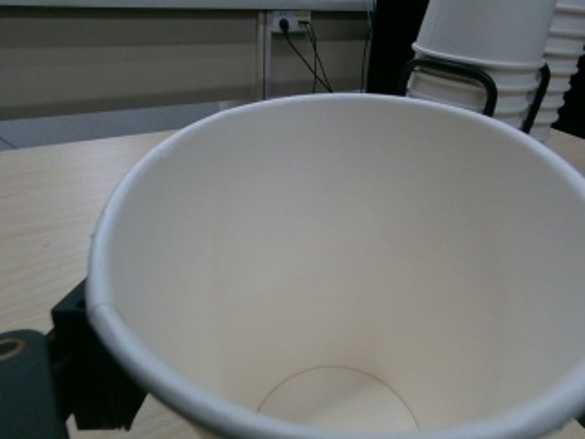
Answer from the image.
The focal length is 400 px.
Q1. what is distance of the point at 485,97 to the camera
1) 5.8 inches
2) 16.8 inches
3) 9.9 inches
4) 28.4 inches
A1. 3

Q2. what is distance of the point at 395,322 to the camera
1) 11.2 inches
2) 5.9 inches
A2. 2

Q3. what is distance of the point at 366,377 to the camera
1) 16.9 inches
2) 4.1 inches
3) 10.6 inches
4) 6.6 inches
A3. 4

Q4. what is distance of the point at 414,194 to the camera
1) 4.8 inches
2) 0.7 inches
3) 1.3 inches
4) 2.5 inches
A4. 1

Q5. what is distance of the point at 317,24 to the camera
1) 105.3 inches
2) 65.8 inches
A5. 2

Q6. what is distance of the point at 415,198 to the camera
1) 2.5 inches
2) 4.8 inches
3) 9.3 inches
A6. 2

